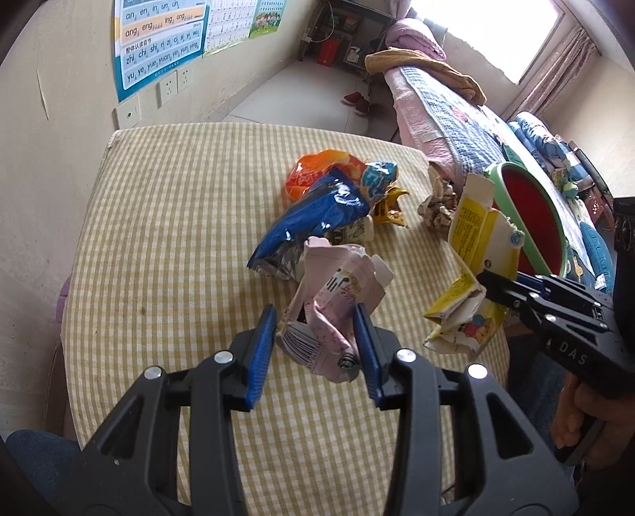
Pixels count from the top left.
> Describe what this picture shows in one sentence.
A gripper with blue-tipped fingers reaches toward crumpled wrappers and cartons on a checked tabletop, while a second gripper holds a yellow carton by a green and red bin, with a bed and window behind.
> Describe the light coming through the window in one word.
Bright
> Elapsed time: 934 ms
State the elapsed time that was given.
934 ms
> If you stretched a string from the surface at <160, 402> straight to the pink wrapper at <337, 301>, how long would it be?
3.2 inches.
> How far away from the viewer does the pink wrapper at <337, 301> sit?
4.2 inches.
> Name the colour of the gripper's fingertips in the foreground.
Blue
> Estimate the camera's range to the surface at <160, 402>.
2.0 inches.
